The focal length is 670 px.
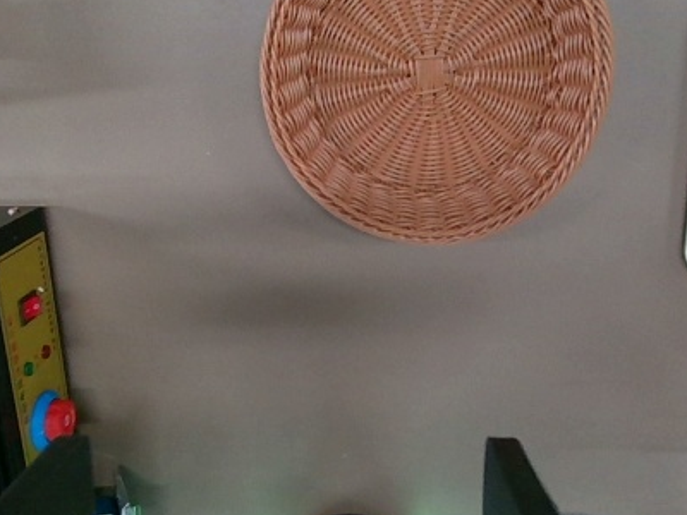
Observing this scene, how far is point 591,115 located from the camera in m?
0.555

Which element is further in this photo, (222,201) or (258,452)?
(258,452)

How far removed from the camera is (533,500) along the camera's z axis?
120 millimetres

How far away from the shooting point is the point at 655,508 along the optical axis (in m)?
0.742

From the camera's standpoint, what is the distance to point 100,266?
2.235ft

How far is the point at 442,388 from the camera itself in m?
0.708

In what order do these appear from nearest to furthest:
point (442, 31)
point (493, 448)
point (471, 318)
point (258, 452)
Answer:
point (493, 448), point (442, 31), point (471, 318), point (258, 452)

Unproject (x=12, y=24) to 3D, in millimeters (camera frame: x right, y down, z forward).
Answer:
(-308, -217, 609)

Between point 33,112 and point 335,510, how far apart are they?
53.3 centimetres

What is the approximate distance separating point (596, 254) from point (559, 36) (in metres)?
0.215

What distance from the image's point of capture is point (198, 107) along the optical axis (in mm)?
625

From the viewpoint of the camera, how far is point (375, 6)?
0.576m

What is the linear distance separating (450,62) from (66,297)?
454 mm

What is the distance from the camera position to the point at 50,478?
0.426 feet

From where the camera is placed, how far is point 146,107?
62.7 centimetres

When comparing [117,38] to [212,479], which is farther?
[212,479]

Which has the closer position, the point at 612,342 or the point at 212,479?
the point at 612,342

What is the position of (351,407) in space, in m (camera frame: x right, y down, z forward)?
(0.008, 0.160, 0.720)

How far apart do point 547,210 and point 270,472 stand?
1.357 feet

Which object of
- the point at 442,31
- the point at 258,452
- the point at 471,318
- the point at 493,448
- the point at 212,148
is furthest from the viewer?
the point at 258,452

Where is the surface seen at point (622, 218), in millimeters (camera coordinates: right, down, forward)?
(269, -38, 640)

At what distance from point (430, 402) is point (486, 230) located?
0.710 feet

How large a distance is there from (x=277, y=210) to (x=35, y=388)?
0.945 feet
